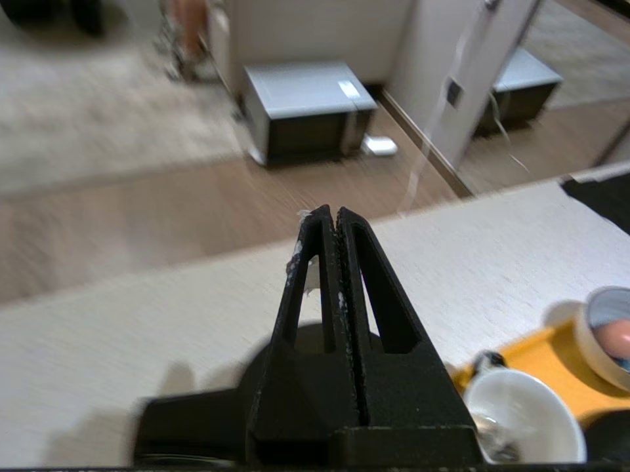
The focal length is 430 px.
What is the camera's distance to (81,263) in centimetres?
144.0

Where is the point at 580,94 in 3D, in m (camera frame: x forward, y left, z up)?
(2.553, -1.554, 0.834)

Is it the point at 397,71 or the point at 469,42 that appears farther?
the point at 397,71

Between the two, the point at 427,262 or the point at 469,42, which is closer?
the point at 427,262

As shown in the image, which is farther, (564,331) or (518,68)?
(518,68)

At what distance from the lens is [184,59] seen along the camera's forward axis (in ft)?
6.982

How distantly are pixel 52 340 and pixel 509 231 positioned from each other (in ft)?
1.902

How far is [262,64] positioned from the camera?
185.5 cm

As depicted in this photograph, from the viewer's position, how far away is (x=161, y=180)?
1754 mm

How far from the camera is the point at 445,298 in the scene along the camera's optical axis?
51.1 cm

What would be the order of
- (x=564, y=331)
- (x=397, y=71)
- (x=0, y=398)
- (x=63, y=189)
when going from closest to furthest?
(x=0, y=398)
(x=564, y=331)
(x=63, y=189)
(x=397, y=71)

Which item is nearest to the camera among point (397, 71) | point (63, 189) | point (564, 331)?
point (564, 331)

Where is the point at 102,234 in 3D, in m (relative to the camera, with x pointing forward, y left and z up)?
(1.534, 0.794, 0.006)

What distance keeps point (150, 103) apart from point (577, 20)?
3297mm

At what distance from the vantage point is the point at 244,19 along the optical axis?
5.505ft

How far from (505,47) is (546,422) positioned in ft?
4.887

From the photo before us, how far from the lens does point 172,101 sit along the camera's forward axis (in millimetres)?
2122

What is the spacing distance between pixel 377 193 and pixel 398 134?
0.449 meters

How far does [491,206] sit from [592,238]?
14.6 cm

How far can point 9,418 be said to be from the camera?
14.30 inches

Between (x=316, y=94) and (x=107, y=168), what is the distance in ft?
3.081

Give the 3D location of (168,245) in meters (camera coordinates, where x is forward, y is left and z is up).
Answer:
(1.546, 0.544, -0.035)

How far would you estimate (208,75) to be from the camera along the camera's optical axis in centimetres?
232.0
